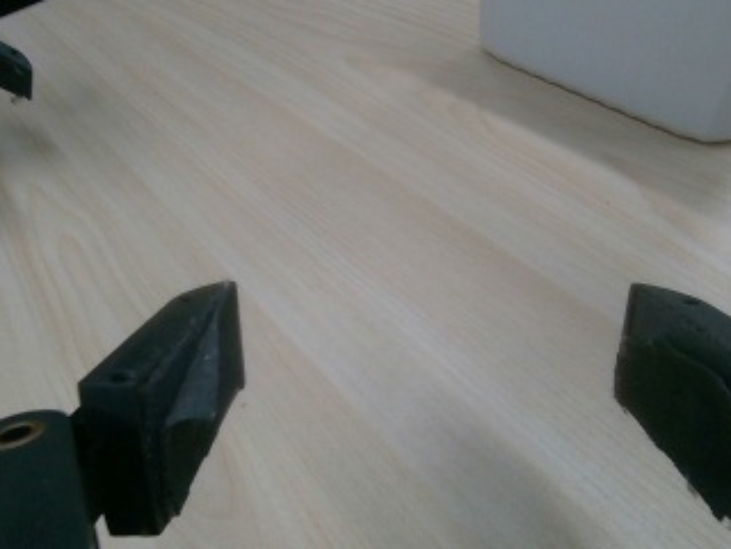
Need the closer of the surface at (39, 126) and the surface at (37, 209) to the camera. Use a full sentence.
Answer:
Of the surface at (39, 126) and the surface at (37, 209), nearest the camera position is the surface at (37, 209).
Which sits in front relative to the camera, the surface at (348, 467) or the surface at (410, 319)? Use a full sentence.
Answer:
Between the surface at (348, 467) and the surface at (410, 319), the one closer to the camera is the surface at (348, 467).
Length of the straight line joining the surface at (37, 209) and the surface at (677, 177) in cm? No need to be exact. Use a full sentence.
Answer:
The distance of the surface at (37, 209) from the surface at (677, 177) is about 29 centimeters.
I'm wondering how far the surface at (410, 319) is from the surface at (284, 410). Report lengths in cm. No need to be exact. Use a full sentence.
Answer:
As the crow flies, the surface at (284, 410) to the surface at (410, 319) is 5 centimeters.
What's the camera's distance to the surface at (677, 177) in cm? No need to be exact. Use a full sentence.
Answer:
In this image, the depth of the surface at (677, 177) is roughly 19 centimeters.
